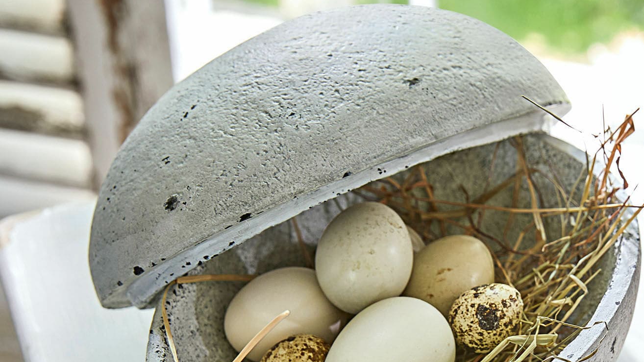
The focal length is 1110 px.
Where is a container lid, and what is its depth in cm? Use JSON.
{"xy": [303, 133], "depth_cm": 41.6}
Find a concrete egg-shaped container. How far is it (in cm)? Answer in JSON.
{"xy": [310, 171], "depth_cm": 41.5}
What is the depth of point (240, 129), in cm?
42.3
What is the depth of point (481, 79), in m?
0.438
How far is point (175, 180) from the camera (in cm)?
42.7
